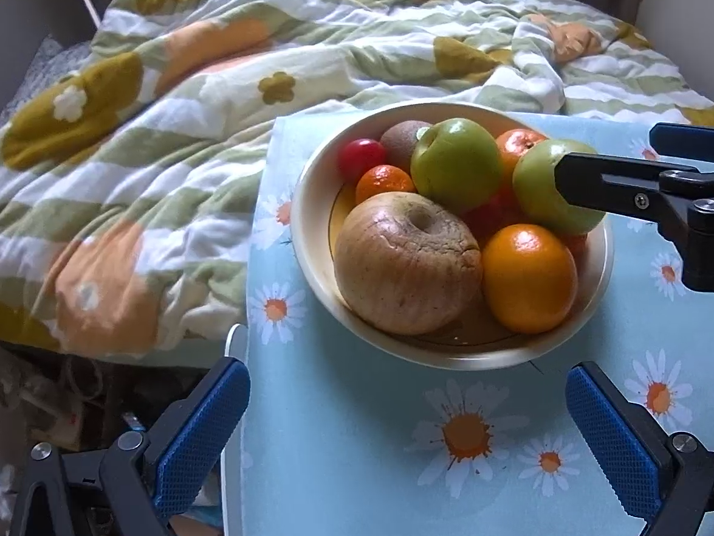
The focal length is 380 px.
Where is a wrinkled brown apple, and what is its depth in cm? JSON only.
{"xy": [406, 263], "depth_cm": 15.4}
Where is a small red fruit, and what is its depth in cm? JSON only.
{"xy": [361, 156], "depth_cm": 23.5}
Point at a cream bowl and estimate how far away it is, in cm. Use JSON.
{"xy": [315, 199], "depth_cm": 22.9}
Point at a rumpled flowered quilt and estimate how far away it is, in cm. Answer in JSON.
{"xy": [138, 138], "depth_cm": 49.3}
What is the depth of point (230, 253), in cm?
42.3
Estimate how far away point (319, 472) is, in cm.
16.8
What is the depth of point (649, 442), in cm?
6.7
